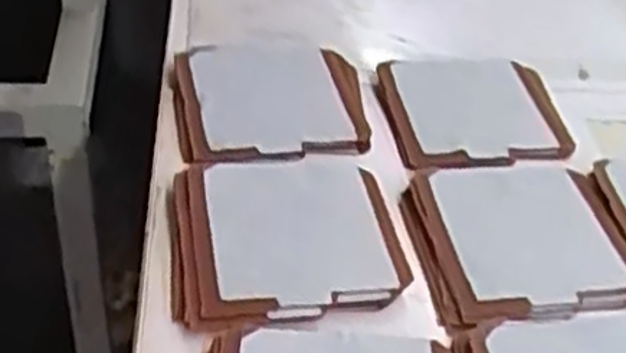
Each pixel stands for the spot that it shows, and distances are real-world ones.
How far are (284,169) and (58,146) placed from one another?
352 millimetres

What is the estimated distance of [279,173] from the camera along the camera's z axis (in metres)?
0.64

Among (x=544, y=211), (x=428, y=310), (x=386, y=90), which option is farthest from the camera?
(x=386, y=90)

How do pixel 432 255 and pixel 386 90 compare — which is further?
pixel 386 90

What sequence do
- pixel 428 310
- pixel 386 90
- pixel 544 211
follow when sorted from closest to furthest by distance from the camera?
pixel 428 310 < pixel 544 211 < pixel 386 90

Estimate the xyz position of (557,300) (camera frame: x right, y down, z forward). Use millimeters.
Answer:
(147, 74, 560)

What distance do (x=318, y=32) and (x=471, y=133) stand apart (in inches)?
5.83

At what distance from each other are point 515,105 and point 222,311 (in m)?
0.32

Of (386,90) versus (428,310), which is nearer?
(428,310)

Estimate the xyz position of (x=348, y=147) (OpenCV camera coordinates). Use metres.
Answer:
(0.026, -0.020, 0.673)

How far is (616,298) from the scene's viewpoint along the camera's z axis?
57.0 cm

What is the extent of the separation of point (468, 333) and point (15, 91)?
0.55 meters

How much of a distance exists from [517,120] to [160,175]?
0.917ft

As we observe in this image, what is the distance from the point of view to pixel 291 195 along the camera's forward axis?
0.63 m

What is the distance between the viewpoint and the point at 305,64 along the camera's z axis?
0.73 metres

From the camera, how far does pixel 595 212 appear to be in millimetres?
638

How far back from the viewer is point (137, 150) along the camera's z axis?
124.9cm

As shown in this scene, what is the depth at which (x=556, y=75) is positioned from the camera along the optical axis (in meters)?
0.80

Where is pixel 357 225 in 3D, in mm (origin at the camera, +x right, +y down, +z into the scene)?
(29, 31, 605)

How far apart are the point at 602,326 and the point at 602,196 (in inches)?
4.96

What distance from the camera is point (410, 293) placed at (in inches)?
22.42

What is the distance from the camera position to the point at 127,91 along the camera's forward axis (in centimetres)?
130.2
